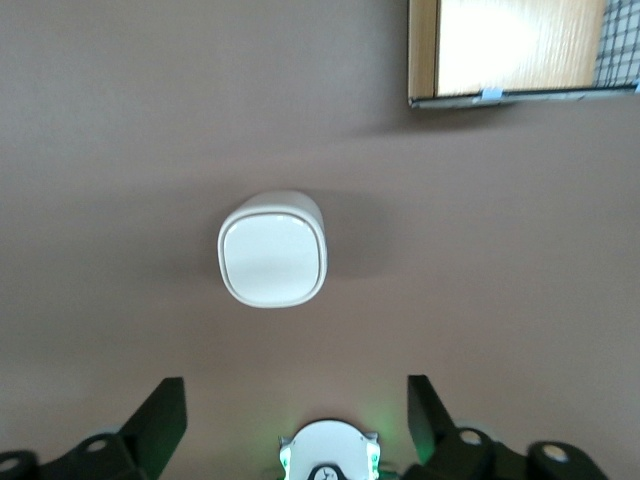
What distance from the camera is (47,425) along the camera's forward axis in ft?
2.402

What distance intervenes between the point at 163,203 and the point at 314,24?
33.3 centimetres

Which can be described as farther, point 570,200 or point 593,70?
point 570,200

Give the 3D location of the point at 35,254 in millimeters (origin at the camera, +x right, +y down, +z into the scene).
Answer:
(-465, 22, 614)

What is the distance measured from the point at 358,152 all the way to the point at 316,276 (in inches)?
7.68

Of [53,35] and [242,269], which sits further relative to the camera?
[53,35]

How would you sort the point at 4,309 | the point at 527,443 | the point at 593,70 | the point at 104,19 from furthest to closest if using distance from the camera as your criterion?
the point at 527,443, the point at 4,309, the point at 104,19, the point at 593,70

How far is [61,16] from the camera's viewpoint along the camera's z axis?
50.0 centimetres

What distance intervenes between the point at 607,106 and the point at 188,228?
62.6 centimetres

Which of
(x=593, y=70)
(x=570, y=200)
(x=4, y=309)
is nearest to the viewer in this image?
(x=593, y=70)

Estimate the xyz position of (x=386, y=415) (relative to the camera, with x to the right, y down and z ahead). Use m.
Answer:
(0.115, 0.324, 0.710)

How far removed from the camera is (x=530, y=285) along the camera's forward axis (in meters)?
0.617

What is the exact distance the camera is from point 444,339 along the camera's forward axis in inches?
25.70

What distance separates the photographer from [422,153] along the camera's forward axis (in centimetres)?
55.0

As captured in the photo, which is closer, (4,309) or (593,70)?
(593,70)

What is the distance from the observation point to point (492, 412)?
2.309 feet

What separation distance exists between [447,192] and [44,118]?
0.590 meters

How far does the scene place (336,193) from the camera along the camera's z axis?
57.2 cm

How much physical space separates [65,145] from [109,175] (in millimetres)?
72

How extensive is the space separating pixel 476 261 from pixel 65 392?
0.766m

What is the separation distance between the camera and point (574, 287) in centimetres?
61.7

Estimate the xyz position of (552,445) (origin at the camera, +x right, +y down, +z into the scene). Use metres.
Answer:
(0.061, 0.055, 0.102)

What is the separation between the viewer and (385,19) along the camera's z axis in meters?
0.494
